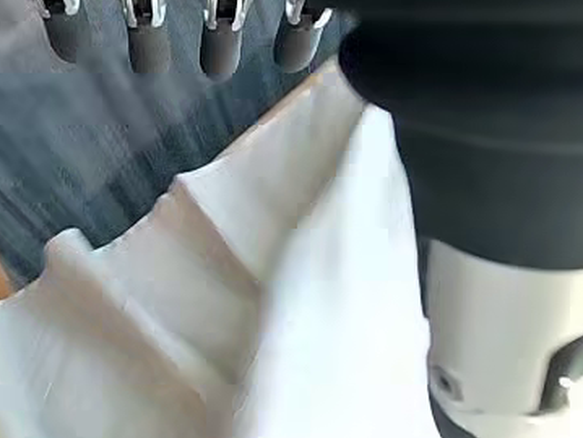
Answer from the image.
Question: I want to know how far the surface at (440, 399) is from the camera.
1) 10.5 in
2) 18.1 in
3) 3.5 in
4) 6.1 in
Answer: 3

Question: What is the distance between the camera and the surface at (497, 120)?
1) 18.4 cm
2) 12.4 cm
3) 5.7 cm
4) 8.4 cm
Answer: 3

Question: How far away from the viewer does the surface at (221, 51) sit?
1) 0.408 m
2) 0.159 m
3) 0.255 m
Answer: 2

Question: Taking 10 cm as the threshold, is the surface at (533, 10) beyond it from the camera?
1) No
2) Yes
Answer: 1

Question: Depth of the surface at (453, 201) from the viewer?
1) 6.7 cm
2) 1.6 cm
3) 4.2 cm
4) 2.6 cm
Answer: 1

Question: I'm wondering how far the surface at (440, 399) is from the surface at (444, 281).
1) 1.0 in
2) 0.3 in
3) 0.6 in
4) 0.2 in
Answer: 1

